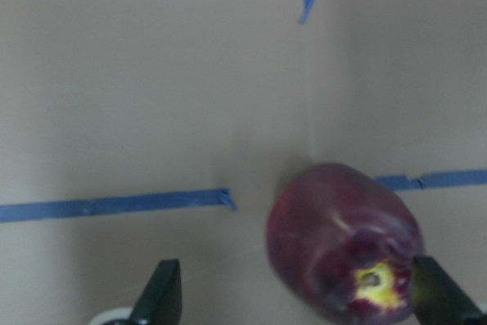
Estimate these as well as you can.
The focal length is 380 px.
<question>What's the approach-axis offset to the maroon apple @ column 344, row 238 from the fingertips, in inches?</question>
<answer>Looks like 0.5 in.</answer>
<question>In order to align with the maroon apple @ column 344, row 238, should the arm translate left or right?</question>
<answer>Pretty sure it's right.</answer>
